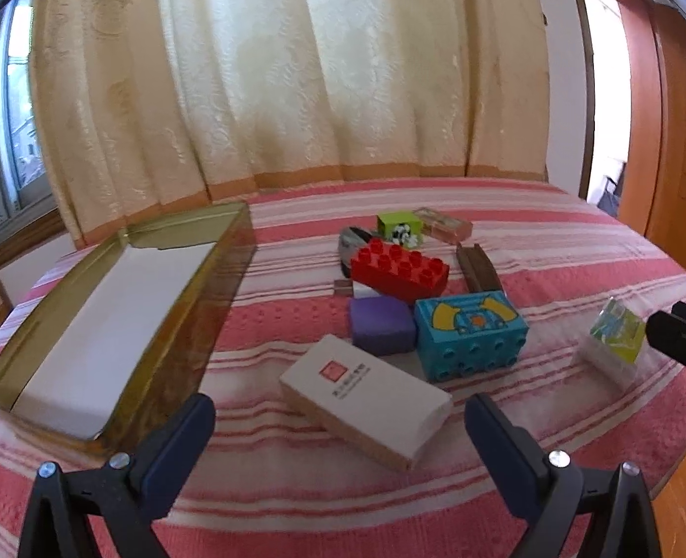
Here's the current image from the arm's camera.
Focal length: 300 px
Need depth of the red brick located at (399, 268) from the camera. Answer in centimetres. 19 centimetres.
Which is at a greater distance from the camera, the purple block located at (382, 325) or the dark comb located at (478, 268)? The dark comb.
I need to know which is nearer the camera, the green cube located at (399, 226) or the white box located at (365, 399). The white box.
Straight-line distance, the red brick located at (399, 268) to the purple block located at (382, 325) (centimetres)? 4 centimetres.
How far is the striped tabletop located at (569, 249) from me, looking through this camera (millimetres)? 301 millimetres.
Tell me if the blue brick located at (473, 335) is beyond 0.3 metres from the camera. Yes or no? No.
